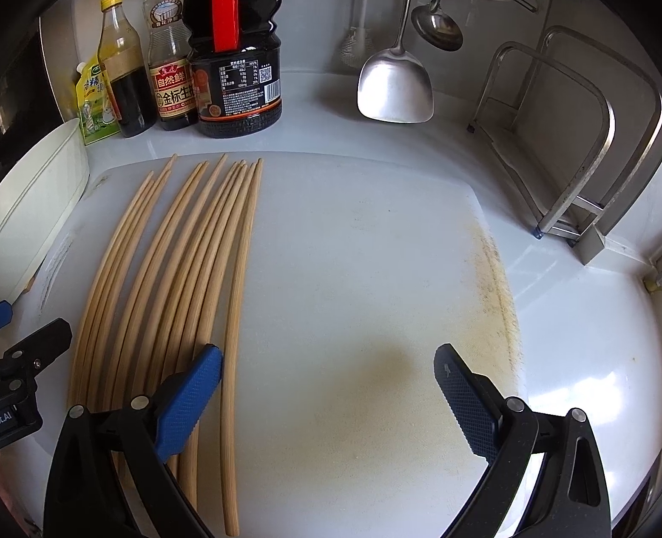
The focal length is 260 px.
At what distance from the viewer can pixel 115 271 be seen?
127mm

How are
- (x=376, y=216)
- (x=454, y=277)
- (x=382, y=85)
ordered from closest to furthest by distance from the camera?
(x=454, y=277) → (x=376, y=216) → (x=382, y=85)

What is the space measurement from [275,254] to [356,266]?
0.05m

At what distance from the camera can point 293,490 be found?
3.25 inches

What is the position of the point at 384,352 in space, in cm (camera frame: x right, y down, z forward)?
(2.6, 4.0, 12.1)

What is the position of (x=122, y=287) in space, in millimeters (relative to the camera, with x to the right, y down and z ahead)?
(-129, 10, 124)

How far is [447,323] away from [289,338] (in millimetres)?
86

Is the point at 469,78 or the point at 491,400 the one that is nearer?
the point at 491,400

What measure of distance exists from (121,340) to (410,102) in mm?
346

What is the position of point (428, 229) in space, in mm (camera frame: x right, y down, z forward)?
(66, -27, 168)

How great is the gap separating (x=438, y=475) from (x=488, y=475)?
0.07 metres

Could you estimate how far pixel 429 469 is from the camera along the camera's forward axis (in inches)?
3.54

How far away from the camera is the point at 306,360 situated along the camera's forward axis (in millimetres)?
117

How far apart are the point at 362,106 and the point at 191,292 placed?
26.4 cm

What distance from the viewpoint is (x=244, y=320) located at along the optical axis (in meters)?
0.12

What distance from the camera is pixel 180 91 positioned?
8.71 inches

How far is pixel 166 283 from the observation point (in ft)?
0.41

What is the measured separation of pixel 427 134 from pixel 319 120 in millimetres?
133

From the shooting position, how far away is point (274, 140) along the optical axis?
24.2 centimetres

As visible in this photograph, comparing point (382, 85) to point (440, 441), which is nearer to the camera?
point (440, 441)

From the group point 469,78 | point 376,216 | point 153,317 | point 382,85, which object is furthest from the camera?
point 469,78

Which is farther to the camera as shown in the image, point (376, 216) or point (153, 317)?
point (376, 216)

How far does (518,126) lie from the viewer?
27.9 centimetres
